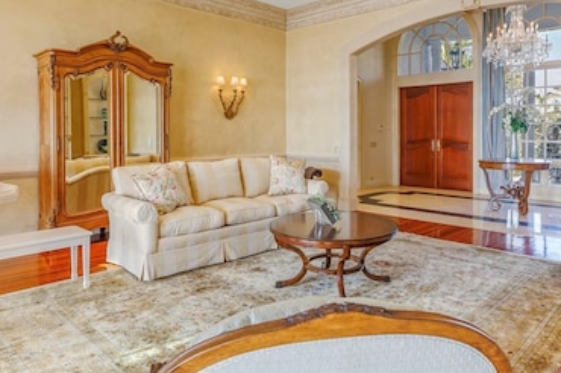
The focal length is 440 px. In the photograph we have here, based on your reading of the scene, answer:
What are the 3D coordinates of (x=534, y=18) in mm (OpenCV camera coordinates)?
(4496, -2958, 7356)

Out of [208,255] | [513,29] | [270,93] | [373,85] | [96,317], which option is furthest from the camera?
[373,85]

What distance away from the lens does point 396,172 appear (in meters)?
9.86

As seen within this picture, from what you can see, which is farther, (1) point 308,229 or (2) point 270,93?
(2) point 270,93

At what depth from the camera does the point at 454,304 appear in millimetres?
3090

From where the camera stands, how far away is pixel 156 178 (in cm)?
426

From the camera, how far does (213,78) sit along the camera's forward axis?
6570 mm

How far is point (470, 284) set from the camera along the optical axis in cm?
346

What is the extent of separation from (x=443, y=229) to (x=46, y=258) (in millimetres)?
4378

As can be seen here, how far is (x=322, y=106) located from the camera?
7001 mm

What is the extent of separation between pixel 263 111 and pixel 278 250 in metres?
3.21

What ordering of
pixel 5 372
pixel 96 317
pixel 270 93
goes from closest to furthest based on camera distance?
pixel 5 372
pixel 96 317
pixel 270 93

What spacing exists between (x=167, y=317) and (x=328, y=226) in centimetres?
131

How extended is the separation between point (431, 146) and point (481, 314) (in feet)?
22.0

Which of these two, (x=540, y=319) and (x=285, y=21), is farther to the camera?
(x=285, y=21)

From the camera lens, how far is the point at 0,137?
4.82 meters

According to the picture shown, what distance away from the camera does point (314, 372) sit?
644 millimetres

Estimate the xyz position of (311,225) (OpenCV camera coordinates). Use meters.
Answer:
(0.27, 0.31, 3.62)

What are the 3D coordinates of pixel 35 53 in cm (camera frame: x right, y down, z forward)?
(-259, -143, 494)

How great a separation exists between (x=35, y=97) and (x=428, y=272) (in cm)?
442

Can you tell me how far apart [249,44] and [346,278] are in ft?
14.7

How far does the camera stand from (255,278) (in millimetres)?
3838

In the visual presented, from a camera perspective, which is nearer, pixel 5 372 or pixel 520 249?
pixel 5 372
